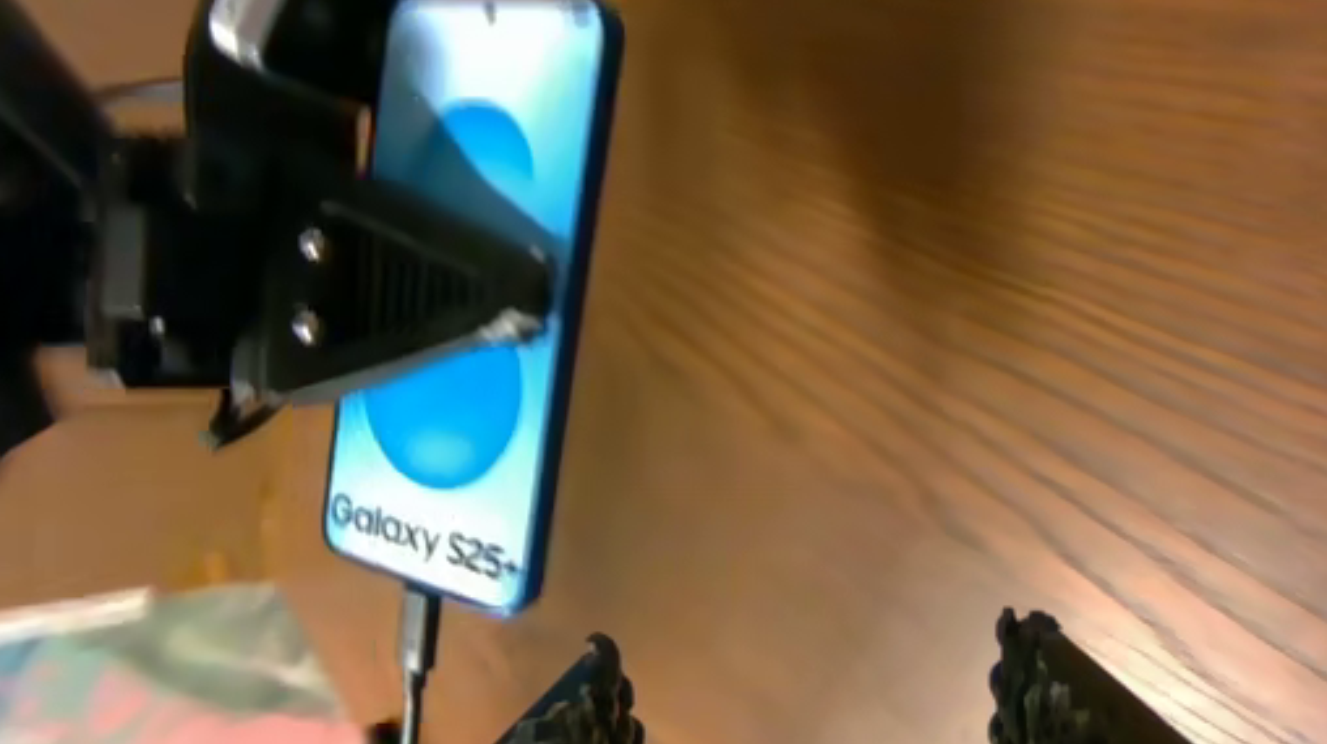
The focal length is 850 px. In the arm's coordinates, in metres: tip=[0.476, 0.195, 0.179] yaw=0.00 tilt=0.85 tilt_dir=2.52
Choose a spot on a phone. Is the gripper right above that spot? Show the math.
Phone: pixel (500, 69)
Where the gripper would land: (1249, 538)
Error right in the picture: about -0.129 m
Error up in the picture: about 0.119 m
Picture right, in the arm's axes = (cos(yaw), sin(yaw)) = (cos(0.00), sin(0.00)) = (1.000, 0.000)
Picture up, in the arm's axes = (-sin(yaw), cos(yaw)) = (0.000, 1.000)
Move = error right * picture right + error up * picture up = -0.129 * (1.000, 0.000) + 0.119 * (0.000, 1.000) = (-0.129, 0.119) m
New position = tip + move = (0.476, 0.195) + (-0.129, 0.119) = (0.347, 0.314) m
Length of the move = sqrt((-0.129)^2 + 0.119^2) = 0.176 m
Lined up (within 0.02 m)? 0.176 >= 0.02, so no
